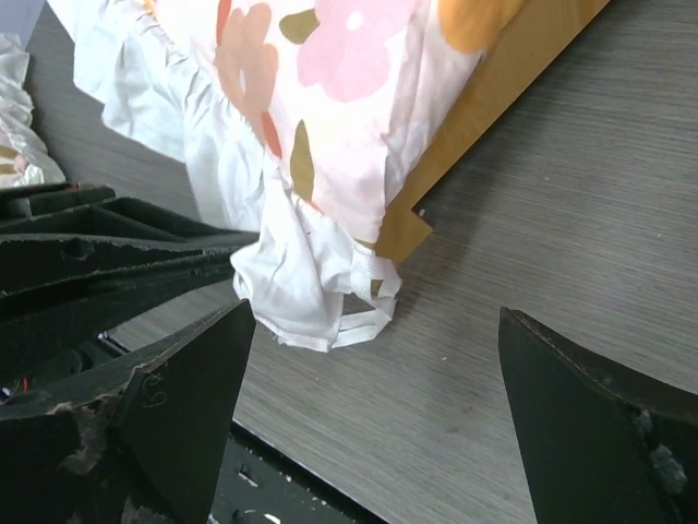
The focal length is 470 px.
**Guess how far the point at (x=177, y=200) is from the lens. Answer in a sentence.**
It's 0.432 m away.

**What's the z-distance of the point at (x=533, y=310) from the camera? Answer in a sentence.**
The point at (x=533, y=310) sits about 0.272 m away.

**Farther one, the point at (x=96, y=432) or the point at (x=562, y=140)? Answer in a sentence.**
The more distant is the point at (x=562, y=140).

